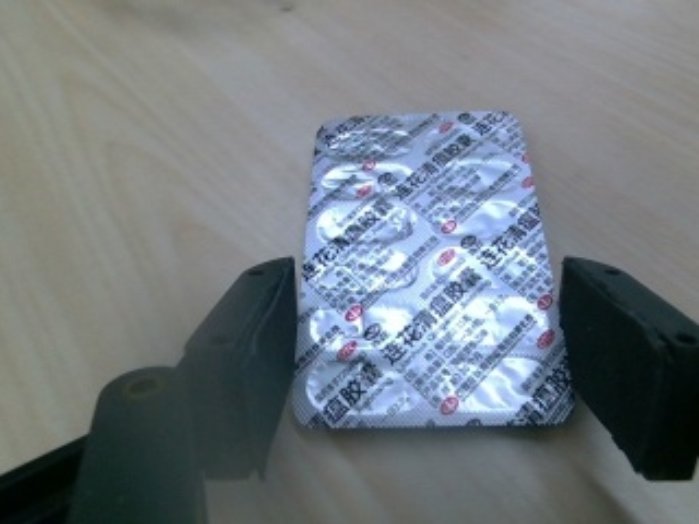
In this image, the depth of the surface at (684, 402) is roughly 6 cm.
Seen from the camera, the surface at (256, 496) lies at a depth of 10 cm.
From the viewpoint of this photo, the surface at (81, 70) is 18 cm away.
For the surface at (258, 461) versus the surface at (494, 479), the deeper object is the surface at (494, 479).
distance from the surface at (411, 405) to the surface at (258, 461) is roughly 3 cm
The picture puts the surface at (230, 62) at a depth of 17 cm.
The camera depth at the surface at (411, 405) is 9 cm.
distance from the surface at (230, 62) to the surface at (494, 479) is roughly 16 cm
